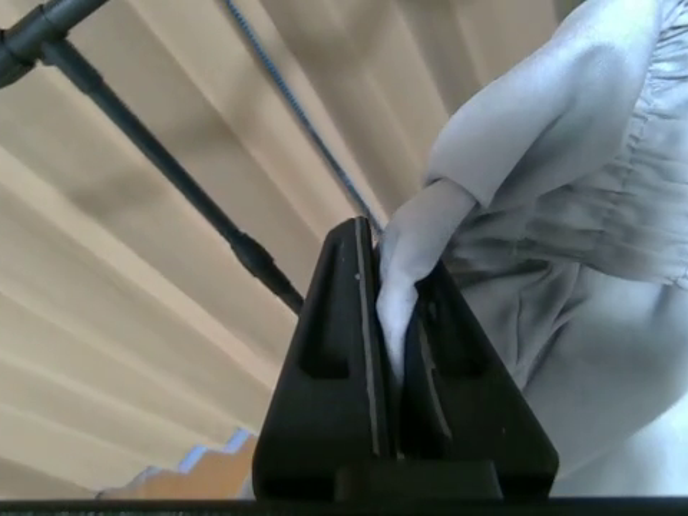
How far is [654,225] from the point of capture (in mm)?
168

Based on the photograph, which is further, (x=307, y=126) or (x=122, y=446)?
(x=122, y=446)

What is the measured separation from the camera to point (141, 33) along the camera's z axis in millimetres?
668

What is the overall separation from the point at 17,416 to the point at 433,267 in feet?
4.83

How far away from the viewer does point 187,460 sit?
5.060 feet

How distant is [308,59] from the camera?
67.9 cm

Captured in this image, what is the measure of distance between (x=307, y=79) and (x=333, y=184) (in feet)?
0.65

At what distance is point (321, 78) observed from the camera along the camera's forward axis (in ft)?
2.31

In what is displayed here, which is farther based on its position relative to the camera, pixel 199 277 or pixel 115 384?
pixel 115 384

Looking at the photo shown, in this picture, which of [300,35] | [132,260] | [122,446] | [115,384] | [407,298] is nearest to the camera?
[407,298]

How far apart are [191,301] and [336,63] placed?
556mm

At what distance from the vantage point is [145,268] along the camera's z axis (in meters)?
0.90

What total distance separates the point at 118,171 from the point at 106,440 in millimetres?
953

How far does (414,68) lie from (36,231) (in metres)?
0.72

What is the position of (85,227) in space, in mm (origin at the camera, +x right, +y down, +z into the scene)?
(-453, -54, 818)

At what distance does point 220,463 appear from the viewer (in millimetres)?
1507

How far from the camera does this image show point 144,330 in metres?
1.06

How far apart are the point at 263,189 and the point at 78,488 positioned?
128.0cm

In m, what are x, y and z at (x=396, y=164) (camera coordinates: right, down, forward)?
(0.095, -0.173, 0.867)

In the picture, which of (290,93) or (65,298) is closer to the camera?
(290,93)

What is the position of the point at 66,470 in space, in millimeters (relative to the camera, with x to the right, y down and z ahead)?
(-881, 676, 1478)

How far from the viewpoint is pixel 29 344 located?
102.2 centimetres

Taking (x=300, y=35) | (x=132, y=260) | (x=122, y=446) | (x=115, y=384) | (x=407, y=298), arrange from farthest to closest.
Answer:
1. (x=122, y=446)
2. (x=115, y=384)
3. (x=132, y=260)
4. (x=300, y=35)
5. (x=407, y=298)
